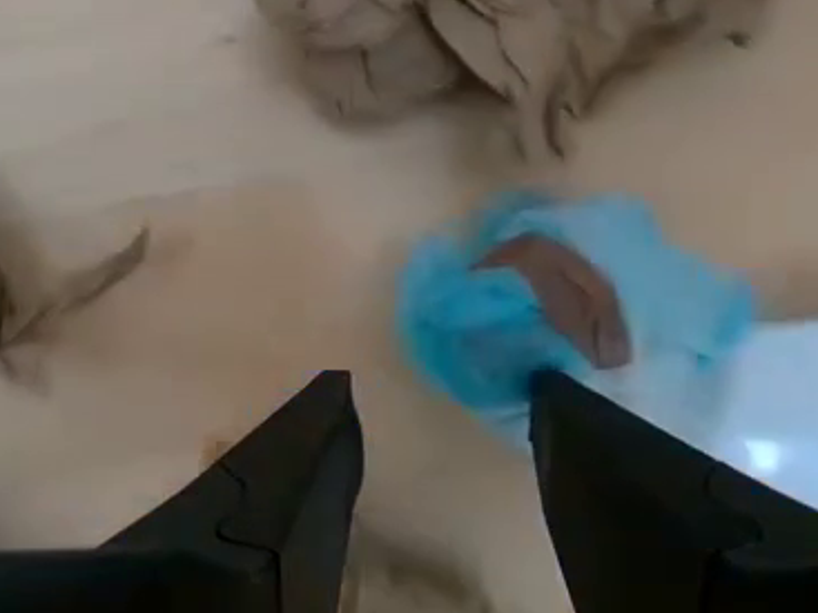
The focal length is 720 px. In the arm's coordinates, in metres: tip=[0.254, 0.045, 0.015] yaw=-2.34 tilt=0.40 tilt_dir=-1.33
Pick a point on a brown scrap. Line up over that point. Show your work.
Brown scrap: pixel (569, 306)
Where the gripper would land: (407, 380)
Gap right in the image ≈ 0.021 m
Gap up in the image ≈ 0.015 m
Image right, in the arm's axes = (cos(yaw), sin(yaw)) = (cos(-2.34), sin(-2.34)) = (-0.696, -0.718)
Image up, in the arm's axes = (-sin(yaw), cos(yaw)) = (0.718, -0.696)
Move = gap right × image right + gap up × image up = 0.021 × (-0.696, -0.718) + 0.015 × (0.718, -0.696) = (-0.004, -0.026) m
Goal = tip + move = (0.254, 0.045) + (-0.004, -0.026) = (0.250, 0.019) m
Length of the move = √((-0.004)² + (-0.026)²) = 0.026 m
Lined up before the move (within 0.02 m)? 0.026 ≥ 0.02, so no
